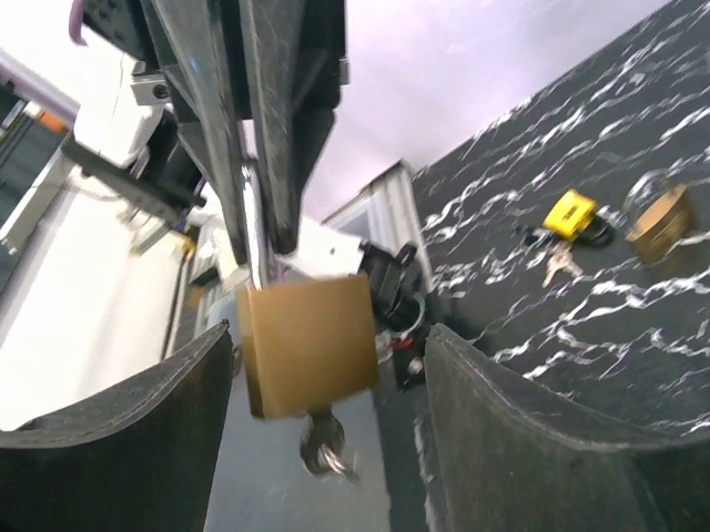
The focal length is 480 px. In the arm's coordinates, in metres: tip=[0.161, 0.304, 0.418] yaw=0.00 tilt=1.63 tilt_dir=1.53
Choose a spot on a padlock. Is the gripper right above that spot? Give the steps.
Padlock: at (307, 345)
Where the gripper would land: below the picture
Offset right in the picture ~ 0.017 m
Offset up in the picture ~ -0.024 m, after correcting for the viewing angle (in raw pixels, the point is above the landing spot)
Picture right, in the arm's axes = (cos(yaw), sin(yaw)) = (cos(0.00), sin(0.00)) = (1.000, 0.000)
Picture up, in the arm's axes = (-sin(yaw), cos(yaw)) = (0.000, 1.000)
Move = offset right * picture right + offset up * picture up = 0.017 * (1.000, 0.000) + (-0.024) * (0.000, 1.000) = (0.017, -0.024) m
Goal = tip + move = (0.161, 0.304) + (0.017, -0.024) = (0.178, 0.280) m
Length of the move = sqrt(0.017**2 + (-0.024)**2) = 0.029 m
Lined up (within 0.02 m)? 0.029 >= 0.02, so no
